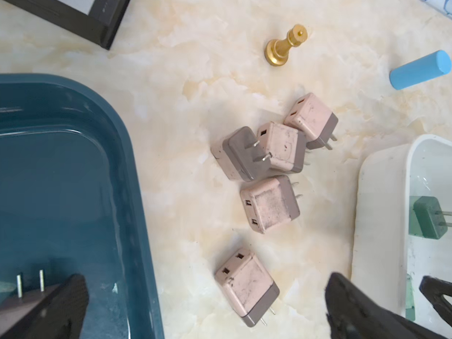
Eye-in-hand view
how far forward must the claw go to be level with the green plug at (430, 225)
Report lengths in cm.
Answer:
14.1
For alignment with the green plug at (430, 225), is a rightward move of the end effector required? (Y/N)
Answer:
Y
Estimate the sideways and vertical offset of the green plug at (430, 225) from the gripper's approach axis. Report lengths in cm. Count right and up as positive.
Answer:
24.2, -10.1
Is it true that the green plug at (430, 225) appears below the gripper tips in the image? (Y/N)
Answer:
N
